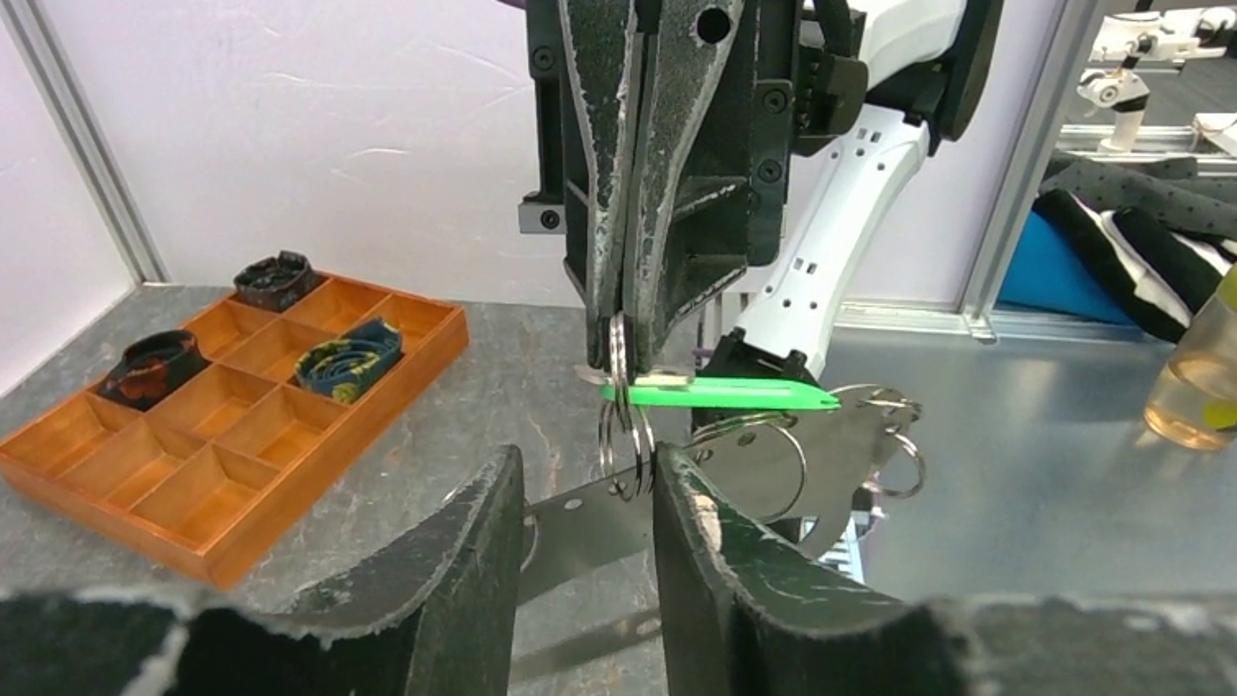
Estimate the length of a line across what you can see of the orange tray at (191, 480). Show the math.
Real size: about 36.1 cm
Opposite edges: (91, 528), (440, 304)
Size in pixels = sqrt((440 - 91)^2 + (528 - 304)^2) = 415 px
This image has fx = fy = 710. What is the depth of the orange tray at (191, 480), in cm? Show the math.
Distance from the camera = focal length * real size / size in pixels = 710 * 36.1 / 415 = 61.8 cm
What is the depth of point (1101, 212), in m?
0.729
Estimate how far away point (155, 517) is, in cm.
55.5
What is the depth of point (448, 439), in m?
0.656
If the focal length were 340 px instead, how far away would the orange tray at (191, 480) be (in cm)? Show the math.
Distance from the camera = focal length * real size / size in pixels = 340 * 36.1 / 415 = 29.6 cm
